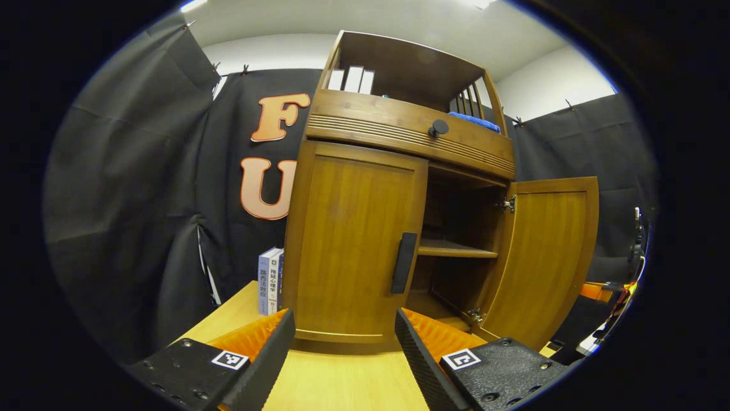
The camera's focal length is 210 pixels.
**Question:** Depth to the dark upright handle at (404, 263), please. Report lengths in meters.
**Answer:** roughly 0.402 m

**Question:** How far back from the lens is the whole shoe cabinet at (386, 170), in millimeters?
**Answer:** roughly 428 mm

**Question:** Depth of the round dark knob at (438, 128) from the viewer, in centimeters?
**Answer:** roughly 41.5 cm

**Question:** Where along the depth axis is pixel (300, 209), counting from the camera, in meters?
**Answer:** roughly 0.395 m

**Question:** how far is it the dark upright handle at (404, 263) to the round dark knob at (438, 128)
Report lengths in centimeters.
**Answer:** roughly 34.2 cm

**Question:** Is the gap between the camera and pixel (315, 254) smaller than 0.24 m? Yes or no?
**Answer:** no

